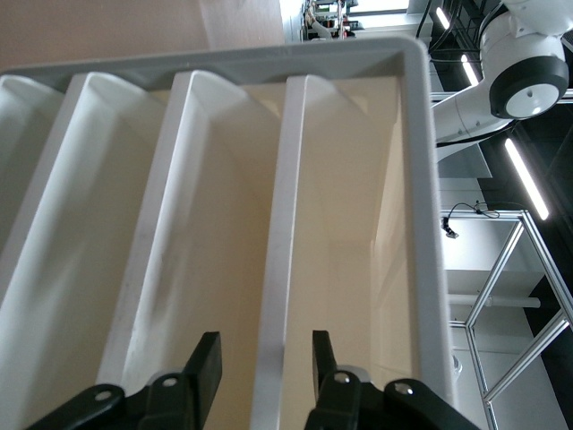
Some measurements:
(1) Of the spot at pixel [226, 410] and the white drawer lip seen at [284, 268], which lies nearer to the camera?
Solution: white drawer lip seen at [284, 268]
(2) how about the spot at pixel [436, 382], is it farther than 6.8 cm from the camera
Write 1 for yes and 0 for no.
Solution: 1
(3) Estimate the camera's range to the spot at pixel [303, 157]. Report lengths in centimetres. Digits only.
Solution: 27.0
(4) For this image, determine the depth of the spot at pixel [150, 233]. Report lengths in centimetres. Digits only.
Solution: 17.3
